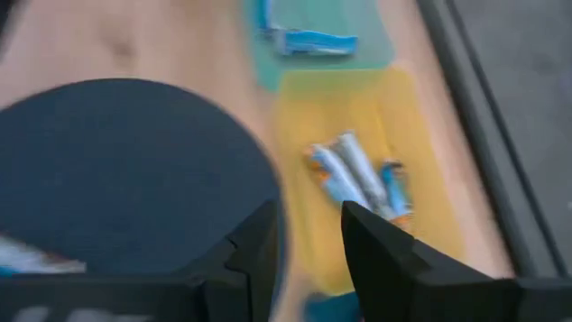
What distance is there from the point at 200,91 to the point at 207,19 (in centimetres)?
11.5

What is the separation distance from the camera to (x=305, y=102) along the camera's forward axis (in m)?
0.41

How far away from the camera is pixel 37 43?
1.143 feet

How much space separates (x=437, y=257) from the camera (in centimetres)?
6.1

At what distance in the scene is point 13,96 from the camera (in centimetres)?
32.6

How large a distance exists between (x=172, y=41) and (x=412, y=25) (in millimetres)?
399

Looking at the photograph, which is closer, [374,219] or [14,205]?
[374,219]

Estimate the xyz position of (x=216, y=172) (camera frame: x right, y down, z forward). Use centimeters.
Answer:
(-8.6, 1.4, 35.8)

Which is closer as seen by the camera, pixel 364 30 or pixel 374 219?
pixel 374 219

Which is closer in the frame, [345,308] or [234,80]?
[345,308]

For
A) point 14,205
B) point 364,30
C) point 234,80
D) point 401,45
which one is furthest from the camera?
point 401,45

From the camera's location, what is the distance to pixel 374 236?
2.76 inches

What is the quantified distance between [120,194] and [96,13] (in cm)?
24.5

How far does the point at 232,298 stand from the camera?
0.04 meters

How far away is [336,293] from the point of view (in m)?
0.31

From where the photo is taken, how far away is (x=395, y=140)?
16.79 inches

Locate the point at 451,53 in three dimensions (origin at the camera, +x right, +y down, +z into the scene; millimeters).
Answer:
(279, -181, 489)

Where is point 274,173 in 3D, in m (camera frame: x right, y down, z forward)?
(-0.015, 0.016, 0.376)

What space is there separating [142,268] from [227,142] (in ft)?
0.56

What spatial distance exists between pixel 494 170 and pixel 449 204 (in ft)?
0.53

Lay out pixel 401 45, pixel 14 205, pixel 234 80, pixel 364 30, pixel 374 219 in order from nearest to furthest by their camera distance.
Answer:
pixel 374 219 → pixel 14 205 → pixel 234 80 → pixel 364 30 → pixel 401 45

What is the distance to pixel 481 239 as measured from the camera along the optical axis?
0.43 meters

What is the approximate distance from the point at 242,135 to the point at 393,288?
1.088 ft
